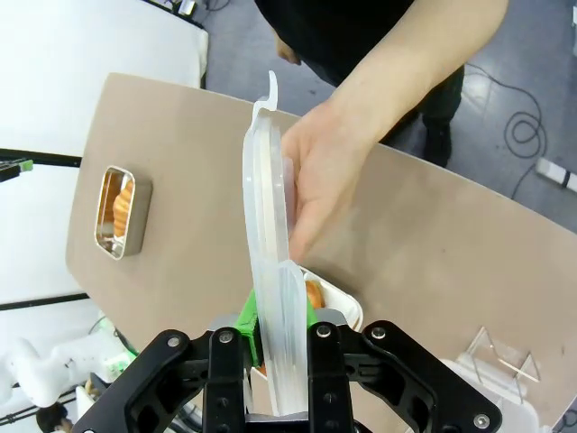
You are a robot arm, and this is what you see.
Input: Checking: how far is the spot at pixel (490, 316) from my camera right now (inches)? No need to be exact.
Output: Approx. 14 inches.
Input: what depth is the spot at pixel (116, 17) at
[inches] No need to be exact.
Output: Approx. 46 inches.
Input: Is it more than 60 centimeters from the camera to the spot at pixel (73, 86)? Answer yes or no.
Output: Yes.
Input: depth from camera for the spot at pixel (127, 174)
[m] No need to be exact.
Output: Approx. 0.60 meters.
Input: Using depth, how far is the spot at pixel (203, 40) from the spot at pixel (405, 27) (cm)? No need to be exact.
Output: Approx. 179 centimeters.
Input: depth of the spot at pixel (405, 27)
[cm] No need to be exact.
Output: Approx. 23 centimeters.
